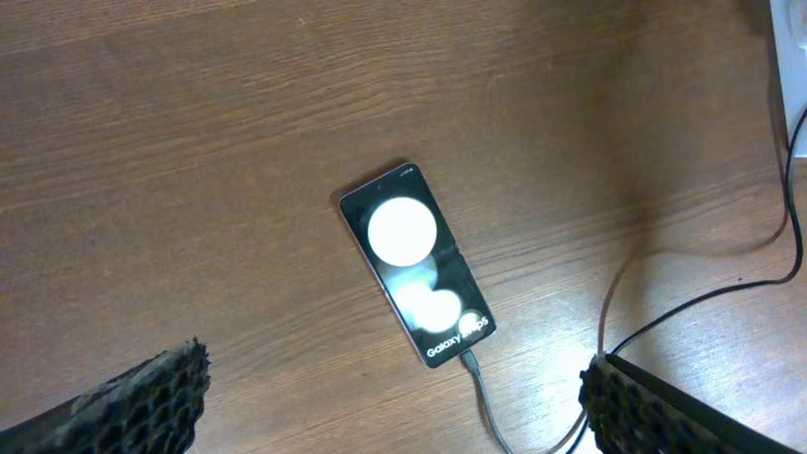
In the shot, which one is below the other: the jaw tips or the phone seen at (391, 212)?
The jaw tips

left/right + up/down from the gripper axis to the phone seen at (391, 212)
Left: 1.0 cm, down: 6.1 cm

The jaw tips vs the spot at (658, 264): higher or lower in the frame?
Lower

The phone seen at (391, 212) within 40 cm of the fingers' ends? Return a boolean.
True

